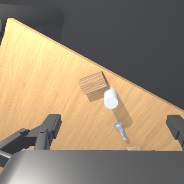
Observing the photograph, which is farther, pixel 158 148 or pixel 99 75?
pixel 158 148

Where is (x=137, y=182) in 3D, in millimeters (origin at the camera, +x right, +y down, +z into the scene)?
(19, 37, 66)

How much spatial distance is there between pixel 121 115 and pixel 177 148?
0.263 meters

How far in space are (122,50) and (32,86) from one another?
81.3 centimetres

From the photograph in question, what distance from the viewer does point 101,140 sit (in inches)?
24.01

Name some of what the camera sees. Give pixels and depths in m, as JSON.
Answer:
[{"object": "cylinder", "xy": [110, 98], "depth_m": 0.454}, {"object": "bolt", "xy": [120, 129], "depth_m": 0.558}, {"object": "block", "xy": [93, 82], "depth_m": 0.478}]

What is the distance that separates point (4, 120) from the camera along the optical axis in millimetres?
599

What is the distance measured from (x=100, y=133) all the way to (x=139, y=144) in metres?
0.157

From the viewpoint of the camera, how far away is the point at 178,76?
1.226m

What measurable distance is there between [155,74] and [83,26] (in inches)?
25.08

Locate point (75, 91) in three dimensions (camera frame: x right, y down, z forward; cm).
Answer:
(-5.3, -0.1, 52.9)

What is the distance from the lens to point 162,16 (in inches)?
41.53

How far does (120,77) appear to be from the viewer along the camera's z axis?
514 mm

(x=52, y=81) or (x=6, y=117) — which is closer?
(x=52, y=81)

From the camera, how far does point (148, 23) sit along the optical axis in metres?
1.082

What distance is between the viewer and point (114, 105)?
0.464 m

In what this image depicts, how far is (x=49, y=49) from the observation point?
475mm
